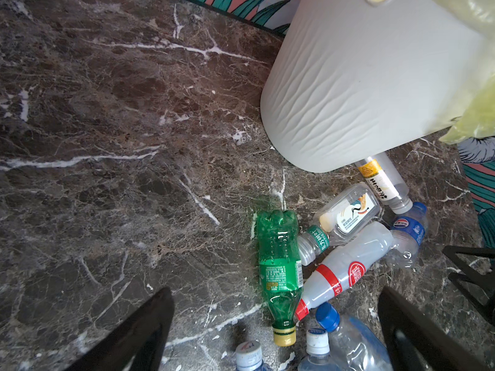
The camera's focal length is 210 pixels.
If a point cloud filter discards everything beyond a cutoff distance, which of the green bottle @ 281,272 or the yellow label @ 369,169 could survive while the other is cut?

the green bottle

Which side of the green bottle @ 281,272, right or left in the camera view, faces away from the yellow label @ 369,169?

left

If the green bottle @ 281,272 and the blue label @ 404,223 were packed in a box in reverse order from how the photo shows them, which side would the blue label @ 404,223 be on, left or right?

left

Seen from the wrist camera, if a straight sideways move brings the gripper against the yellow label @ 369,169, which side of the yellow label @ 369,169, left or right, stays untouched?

right

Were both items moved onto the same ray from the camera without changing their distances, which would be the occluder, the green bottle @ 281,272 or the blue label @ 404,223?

the green bottle

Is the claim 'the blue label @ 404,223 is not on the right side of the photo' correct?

no

